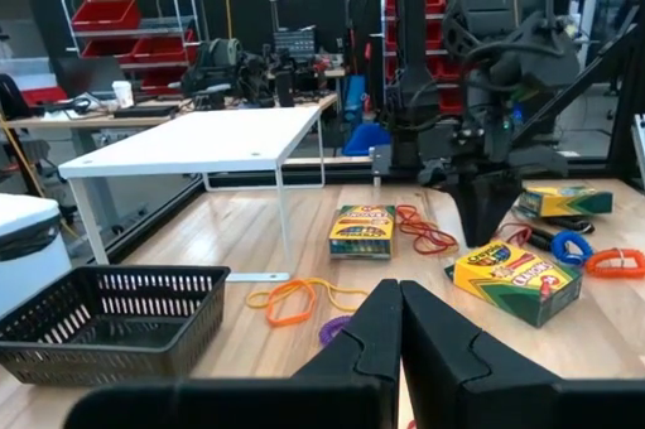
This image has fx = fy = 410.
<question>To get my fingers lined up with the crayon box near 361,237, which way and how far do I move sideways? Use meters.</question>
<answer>0.013 m to the left</answer>
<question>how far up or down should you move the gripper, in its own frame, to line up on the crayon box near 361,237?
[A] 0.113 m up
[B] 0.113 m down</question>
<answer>B</answer>
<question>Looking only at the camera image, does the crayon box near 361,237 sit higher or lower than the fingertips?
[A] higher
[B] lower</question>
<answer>A</answer>
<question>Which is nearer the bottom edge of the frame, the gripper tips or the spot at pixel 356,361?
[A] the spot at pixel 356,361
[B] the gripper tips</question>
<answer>A</answer>
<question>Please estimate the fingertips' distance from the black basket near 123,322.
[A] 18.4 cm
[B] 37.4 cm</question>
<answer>B</answer>
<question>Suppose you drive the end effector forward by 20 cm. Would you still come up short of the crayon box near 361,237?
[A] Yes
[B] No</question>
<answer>A</answer>
